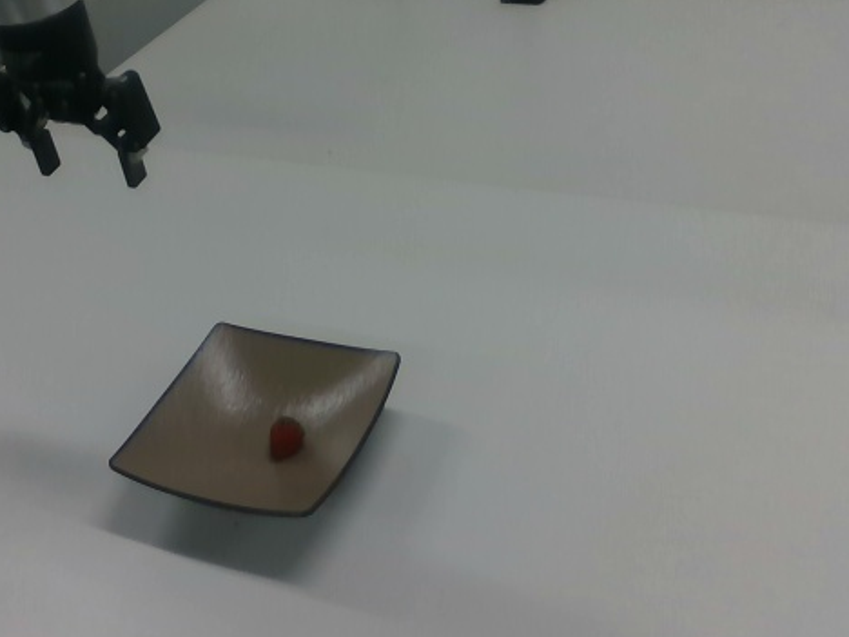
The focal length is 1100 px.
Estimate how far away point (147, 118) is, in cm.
90.0
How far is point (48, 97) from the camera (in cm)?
90.3
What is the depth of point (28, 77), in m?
0.862
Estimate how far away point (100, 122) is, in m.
0.896
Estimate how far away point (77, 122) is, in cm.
91.1
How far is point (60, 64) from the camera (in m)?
0.857
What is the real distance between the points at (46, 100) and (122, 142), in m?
0.072
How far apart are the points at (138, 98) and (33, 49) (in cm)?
9.1
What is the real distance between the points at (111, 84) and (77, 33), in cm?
4.8
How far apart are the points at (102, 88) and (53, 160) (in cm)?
12.4
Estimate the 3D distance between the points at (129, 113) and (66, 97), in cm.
5.6
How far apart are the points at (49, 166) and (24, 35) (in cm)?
16.4
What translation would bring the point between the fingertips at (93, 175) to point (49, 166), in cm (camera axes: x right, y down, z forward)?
-4.1, -0.9, 1.2
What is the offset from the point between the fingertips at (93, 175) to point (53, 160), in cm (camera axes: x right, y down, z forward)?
-3.8, -1.4, 1.6
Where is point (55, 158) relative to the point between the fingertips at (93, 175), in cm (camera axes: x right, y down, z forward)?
-3.7, -1.5, 1.8
